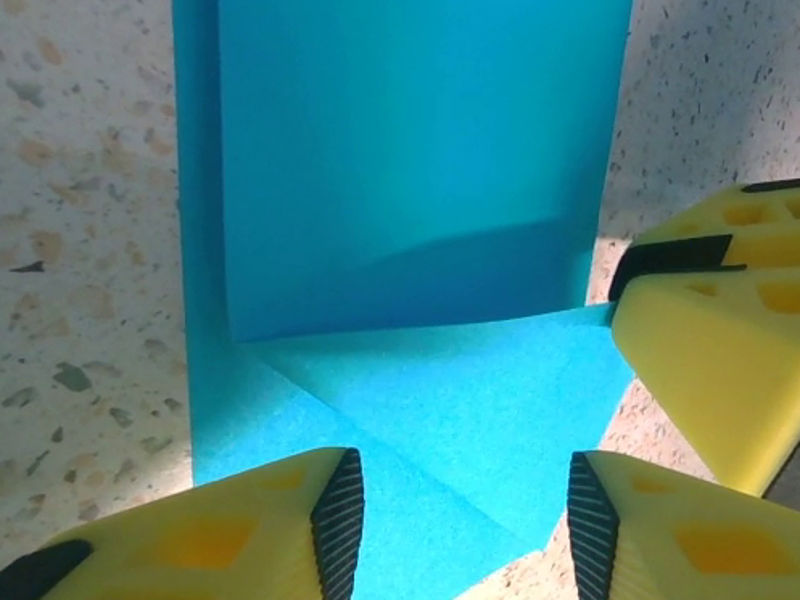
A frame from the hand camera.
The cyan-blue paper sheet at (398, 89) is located 6.3 cm from the end effector's fingertips.
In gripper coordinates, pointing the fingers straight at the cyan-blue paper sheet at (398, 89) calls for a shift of 1.2 cm left and 4.9 cm up.
